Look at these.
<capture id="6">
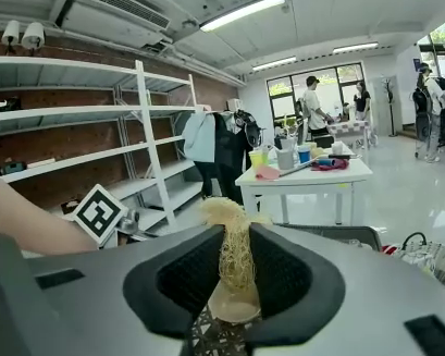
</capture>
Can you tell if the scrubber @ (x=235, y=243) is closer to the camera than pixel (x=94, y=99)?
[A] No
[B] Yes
B
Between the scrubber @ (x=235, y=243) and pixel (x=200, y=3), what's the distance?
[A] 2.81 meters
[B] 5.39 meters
A
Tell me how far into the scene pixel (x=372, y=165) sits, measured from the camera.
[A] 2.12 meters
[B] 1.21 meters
A
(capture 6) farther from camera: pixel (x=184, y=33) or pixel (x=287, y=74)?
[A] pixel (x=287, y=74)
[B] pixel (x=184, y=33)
A
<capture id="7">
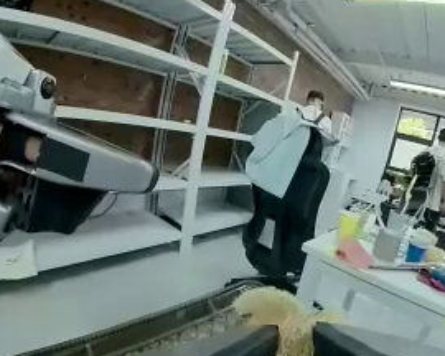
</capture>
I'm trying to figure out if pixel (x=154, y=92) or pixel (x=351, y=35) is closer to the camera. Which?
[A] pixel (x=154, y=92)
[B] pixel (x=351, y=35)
A
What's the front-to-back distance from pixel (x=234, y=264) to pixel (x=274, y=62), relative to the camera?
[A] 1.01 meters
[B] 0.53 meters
B
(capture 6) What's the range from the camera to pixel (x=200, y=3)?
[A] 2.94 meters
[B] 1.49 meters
B
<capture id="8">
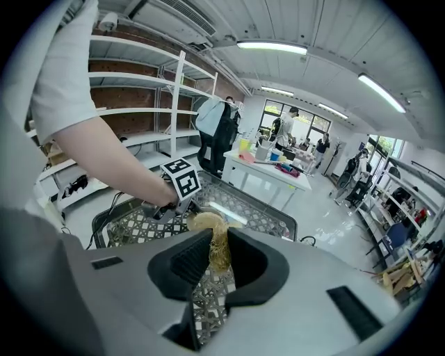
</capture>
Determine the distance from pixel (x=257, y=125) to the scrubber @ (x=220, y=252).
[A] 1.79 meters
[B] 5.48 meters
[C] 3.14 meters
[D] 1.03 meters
B
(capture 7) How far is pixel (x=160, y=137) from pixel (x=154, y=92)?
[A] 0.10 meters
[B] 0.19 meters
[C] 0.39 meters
C
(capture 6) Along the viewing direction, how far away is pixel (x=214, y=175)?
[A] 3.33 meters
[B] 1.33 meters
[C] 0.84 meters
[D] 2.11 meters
B
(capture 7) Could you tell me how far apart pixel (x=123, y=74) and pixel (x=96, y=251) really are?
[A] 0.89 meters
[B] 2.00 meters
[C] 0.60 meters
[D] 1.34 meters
D
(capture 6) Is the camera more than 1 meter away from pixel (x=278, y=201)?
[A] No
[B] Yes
B
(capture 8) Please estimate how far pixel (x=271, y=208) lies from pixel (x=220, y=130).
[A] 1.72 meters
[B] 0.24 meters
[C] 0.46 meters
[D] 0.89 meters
D
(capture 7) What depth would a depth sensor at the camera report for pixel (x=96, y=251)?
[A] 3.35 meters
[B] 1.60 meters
B
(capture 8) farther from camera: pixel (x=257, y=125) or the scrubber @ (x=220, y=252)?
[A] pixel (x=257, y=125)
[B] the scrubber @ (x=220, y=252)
A
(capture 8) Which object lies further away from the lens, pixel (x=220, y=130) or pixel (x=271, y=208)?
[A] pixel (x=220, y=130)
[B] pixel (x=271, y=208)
A
